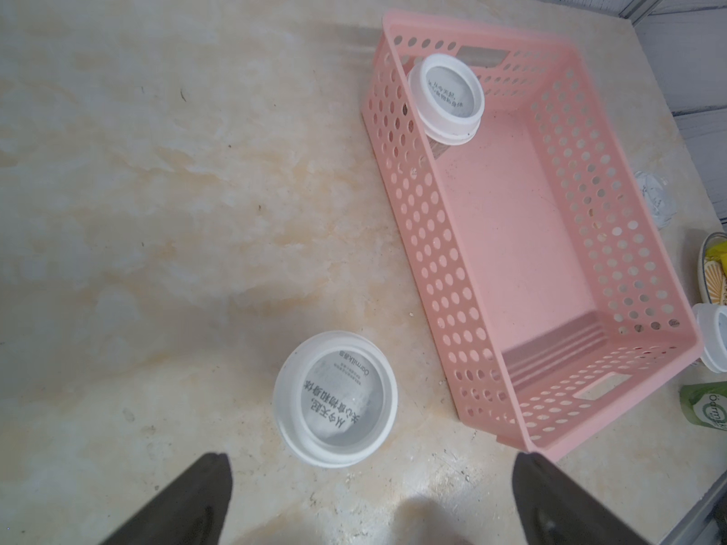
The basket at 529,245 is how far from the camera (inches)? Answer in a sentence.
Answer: It's roughly 13.8 inches from the lens.
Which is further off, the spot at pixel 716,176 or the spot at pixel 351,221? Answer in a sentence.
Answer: I'd go with the spot at pixel 716,176.
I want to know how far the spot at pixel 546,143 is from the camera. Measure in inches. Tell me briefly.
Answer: Close to 15.0 inches.
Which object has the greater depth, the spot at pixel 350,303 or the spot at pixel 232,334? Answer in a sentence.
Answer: The more distant is the spot at pixel 350,303.
